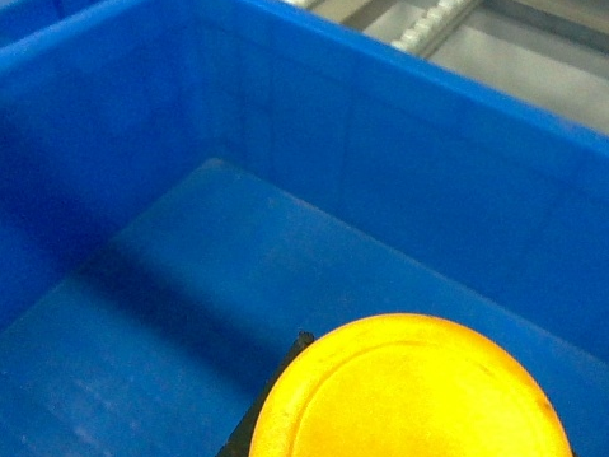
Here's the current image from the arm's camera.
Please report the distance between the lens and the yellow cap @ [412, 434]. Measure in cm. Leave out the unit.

6.0

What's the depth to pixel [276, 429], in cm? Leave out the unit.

6.3

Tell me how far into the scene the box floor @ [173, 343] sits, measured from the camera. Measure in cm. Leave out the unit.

35.6

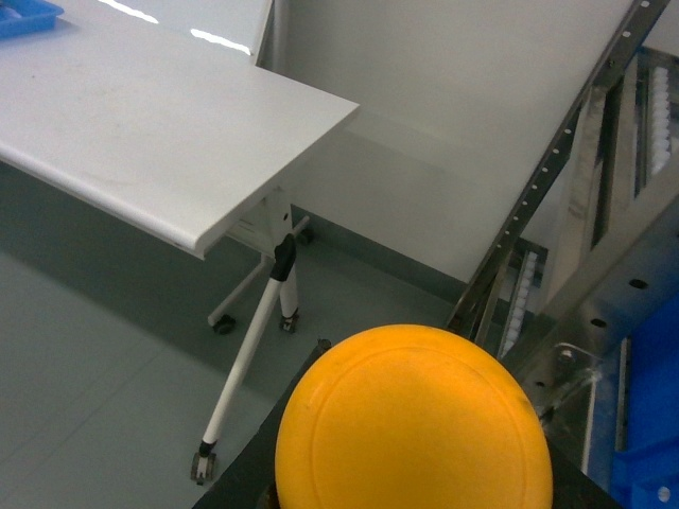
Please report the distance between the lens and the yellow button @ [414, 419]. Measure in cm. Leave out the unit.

6.2

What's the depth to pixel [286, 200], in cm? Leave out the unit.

84.8

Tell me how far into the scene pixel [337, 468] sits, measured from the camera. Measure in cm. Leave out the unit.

6.0

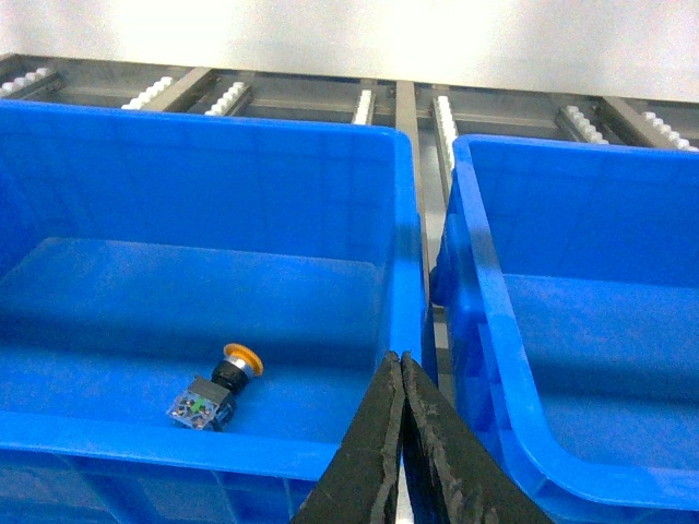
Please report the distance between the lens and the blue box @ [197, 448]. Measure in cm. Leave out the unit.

16.8

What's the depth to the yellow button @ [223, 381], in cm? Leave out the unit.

35.6

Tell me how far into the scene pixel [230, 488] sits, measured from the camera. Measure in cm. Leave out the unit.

18.4

